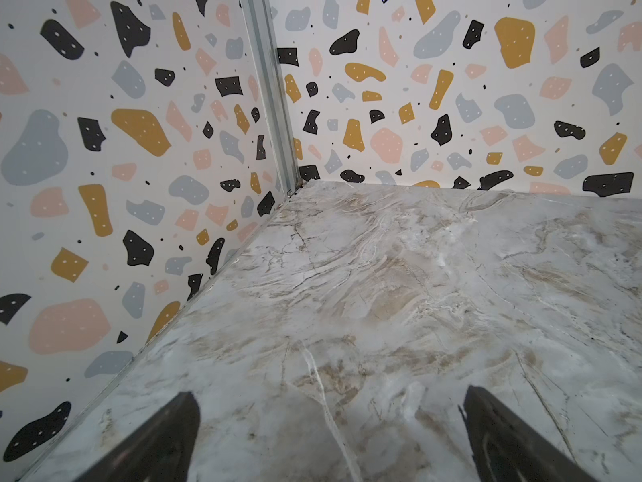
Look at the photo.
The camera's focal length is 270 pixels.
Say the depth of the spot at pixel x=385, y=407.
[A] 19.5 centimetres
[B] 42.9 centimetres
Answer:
A
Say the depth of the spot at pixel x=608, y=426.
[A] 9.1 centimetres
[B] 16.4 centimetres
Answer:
B
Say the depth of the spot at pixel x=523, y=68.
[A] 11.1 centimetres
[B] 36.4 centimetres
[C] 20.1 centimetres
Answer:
B
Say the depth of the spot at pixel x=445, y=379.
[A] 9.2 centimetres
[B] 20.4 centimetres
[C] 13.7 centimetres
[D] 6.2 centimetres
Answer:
B
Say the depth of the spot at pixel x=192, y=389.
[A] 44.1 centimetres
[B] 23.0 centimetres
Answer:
B
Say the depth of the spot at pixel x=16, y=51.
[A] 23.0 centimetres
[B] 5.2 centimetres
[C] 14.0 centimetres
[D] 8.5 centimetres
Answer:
A
